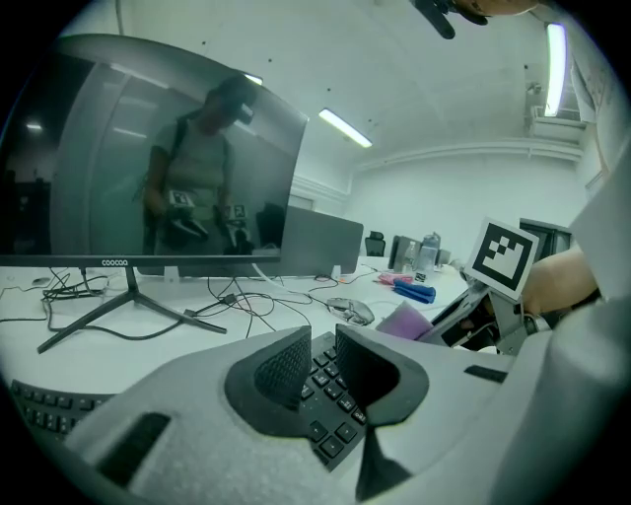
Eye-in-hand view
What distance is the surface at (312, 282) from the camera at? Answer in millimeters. About 525 millimeters
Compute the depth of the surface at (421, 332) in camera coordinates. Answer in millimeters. About 167 millimeters
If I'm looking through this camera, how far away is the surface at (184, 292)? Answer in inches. About 10.9 inches
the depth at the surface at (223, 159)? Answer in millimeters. About 202 millimeters
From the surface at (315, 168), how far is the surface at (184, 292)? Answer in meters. About 3.715 meters
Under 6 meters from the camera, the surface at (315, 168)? Yes
